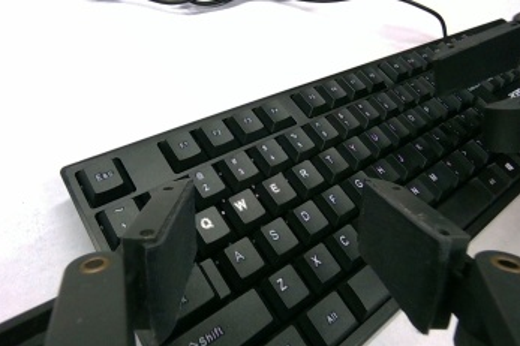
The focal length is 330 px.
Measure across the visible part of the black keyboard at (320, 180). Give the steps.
Actual size ≈ 13.5 cm
Edges: (289, 90), (374, 332)
Size in the image = √((374 - 289)² + (332 - 90)²) = 256 px
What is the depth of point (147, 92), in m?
0.198
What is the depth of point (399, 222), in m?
0.084
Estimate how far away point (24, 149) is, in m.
0.160
